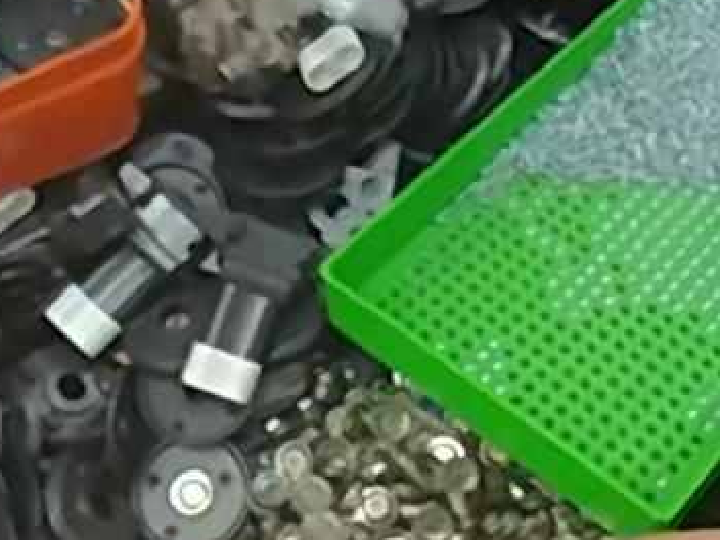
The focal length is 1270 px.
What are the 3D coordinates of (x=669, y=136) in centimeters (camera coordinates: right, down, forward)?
(12.5, -5.4, 51.0)

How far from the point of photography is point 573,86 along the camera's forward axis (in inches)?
20.66

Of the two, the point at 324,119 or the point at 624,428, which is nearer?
the point at 624,428

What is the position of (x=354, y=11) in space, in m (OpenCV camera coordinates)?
(-0.002, -0.091, 0.442)

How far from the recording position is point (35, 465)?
1.472 feet

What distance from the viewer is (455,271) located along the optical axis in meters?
0.482

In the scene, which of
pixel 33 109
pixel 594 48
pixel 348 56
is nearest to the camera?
pixel 33 109

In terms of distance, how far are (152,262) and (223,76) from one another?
0.250ft

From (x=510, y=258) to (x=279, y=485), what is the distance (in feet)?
0.402

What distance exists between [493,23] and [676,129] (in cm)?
8.8

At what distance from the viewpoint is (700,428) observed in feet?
1.440

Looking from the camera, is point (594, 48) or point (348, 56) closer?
point (348, 56)

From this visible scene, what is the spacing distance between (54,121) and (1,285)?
0.208 ft

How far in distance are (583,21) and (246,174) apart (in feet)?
0.551

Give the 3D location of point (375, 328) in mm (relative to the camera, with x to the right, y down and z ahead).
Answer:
(5, 20, 441)

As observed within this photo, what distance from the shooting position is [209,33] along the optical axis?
48.7 cm

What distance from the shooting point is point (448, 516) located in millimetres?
445

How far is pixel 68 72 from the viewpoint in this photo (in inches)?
17.03

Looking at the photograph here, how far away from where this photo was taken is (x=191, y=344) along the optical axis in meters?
0.460

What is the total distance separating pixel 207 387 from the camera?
1.496 feet

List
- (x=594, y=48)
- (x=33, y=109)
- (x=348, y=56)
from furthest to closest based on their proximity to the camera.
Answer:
1. (x=594, y=48)
2. (x=348, y=56)
3. (x=33, y=109)

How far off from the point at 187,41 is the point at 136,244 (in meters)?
0.083

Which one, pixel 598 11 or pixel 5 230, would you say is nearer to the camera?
pixel 5 230
